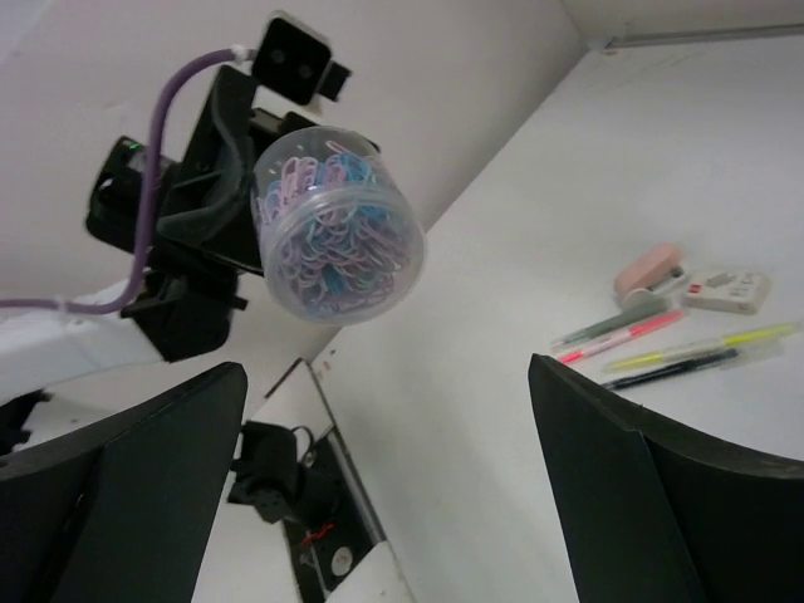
sideways alignment to the yellow pen:
right: 25.6 cm
TCP to the yellow pen along tool axis:
15.2 cm
